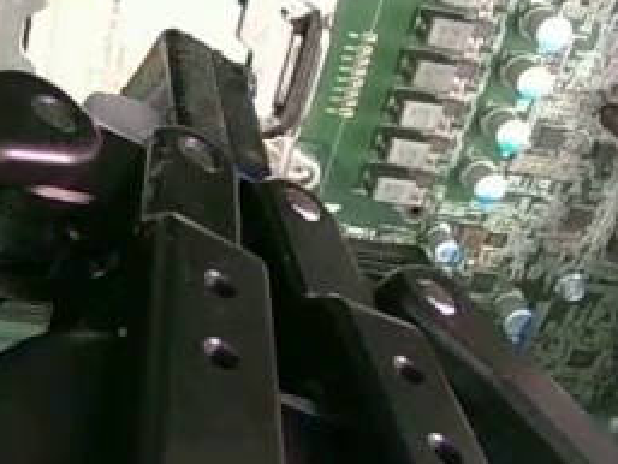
farther from lens, the point at (313,39) or the point at (169,140): the point at (313,39)
the point at (241,349) depth: 9 cm
measured distance the point at (270,22) to the point at (376,34): 3 cm
the point at (34,155) ↔ the point at (313,39) distance: 13 cm
the point at (82,212) depth (from camera): 11 cm
